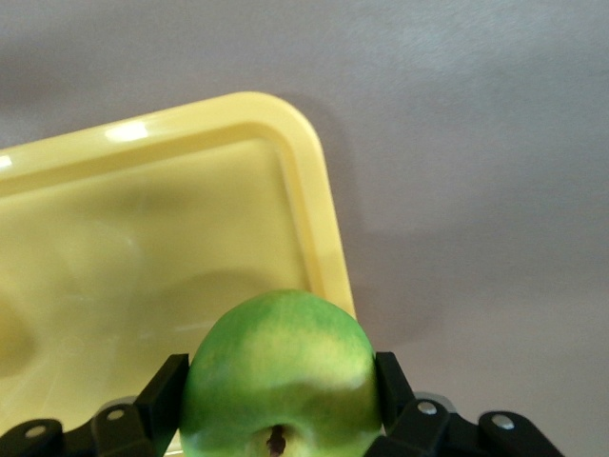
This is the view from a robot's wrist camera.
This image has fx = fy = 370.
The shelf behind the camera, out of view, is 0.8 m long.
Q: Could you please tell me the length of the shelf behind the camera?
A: 0.8 m
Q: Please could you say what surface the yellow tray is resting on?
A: A plain grey surface
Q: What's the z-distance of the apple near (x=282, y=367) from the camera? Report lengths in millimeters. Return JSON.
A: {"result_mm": 121}
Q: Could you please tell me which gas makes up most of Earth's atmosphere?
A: Nitrogen
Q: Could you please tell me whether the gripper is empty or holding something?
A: Holding something
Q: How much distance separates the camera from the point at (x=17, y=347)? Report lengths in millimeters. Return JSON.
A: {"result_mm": 251}
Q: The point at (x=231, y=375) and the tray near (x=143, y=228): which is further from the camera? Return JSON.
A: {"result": "tray near (x=143, y=228)"}
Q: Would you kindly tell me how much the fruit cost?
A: I can't tell its price from the photo.
